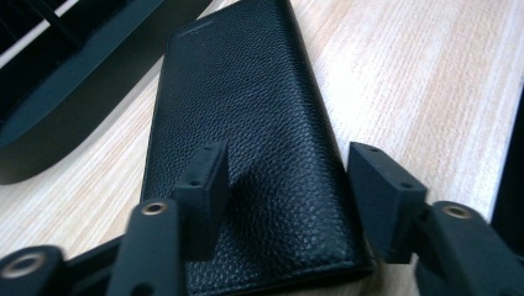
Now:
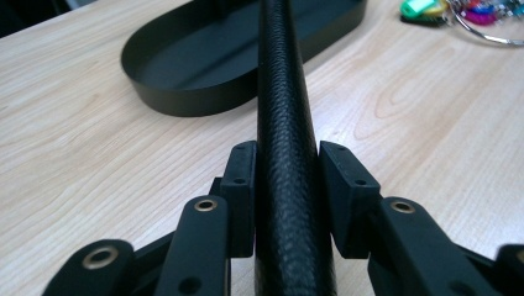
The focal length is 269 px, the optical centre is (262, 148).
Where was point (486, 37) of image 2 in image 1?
out of view
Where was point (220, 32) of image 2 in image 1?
[76, 64]
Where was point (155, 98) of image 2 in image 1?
out of view
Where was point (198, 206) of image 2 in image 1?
on the gripper
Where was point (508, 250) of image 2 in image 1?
on the gripper
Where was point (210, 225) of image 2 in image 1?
on the gripper
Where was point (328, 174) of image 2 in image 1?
on the gripper
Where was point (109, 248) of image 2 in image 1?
on the gripper
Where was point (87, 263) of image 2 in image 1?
on the gripper
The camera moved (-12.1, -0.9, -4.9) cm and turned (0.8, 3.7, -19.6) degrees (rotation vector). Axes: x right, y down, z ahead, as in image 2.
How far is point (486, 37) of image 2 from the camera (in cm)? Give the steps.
In image 1: out of view, so can't triangulate
Depth by eye ≈ 25.8 cm
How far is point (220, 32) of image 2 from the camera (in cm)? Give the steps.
In image 1: (76, 64)
Lens distortion: small
Corrected for the turn = (76, 64) rotated by (-0.8, -3.7, 19.6) degrees = (91, 2)
Parallax in x = 91 − 220 = -129 px
Pixels from centre = 91 − 262 = -171 px
Depth = (focal length × move right − pixels from centre × move ahead) / parallax = (269 × (-12.1) − (-171) × (-4.9)) / (-129) = (-3254.9 − 837.9) / (-129) = -4092.8 / (-129) = 31.7 cm
